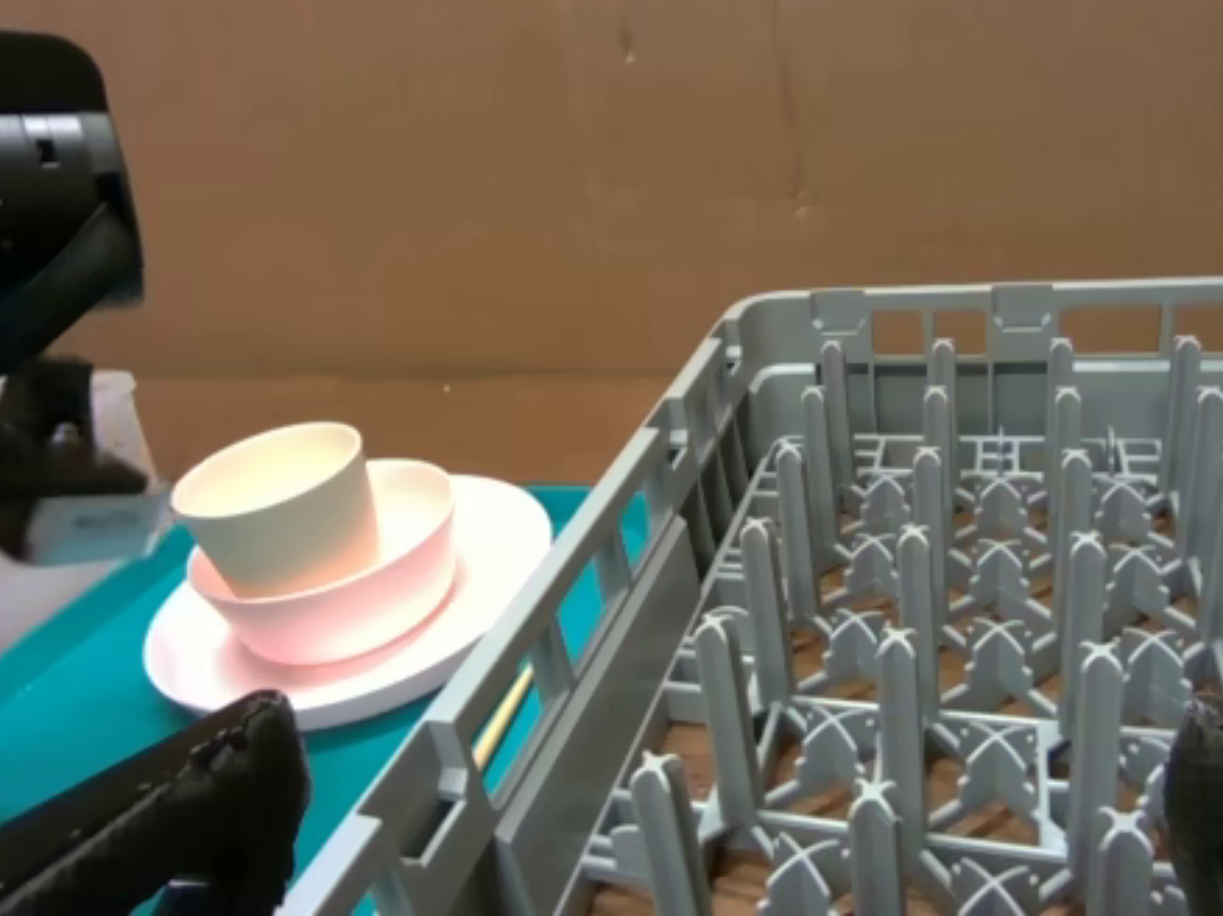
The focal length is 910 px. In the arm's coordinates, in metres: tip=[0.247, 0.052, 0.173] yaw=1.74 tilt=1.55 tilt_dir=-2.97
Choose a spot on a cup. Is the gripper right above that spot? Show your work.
Cup: pixel (272, 506)
Spot straight below the gripper: below the picture
Offset right in the picture ≈ -0.196 m
Offset up in the picture ≈ 0.231 m
Picture right, in the arm's axes = (cos(yaw), sin(yaw)) = (cos(1.74), sin(1.74)) = (-0.168, 0.986)
Picture up, in the arm's axes = (-sin(yaw), cos(yaw)) = (-0.986, -0.168)
Move = offset right × picture right + offset up × picture up = -0.196 × (-0.168, 0.986) + 0.231 × (-0.986, -0.168) = (-0.195, -0.232) m
Target = tip + move = (0.247, 0.052) + (-0.195, -0.232) = (0.052, -0.180) m
Distance to move = √((-0.195)² + (-0.232)²) = 0.303 m
Lined up (within 0.02 m)? 0.303 ≥ 0.02, so no
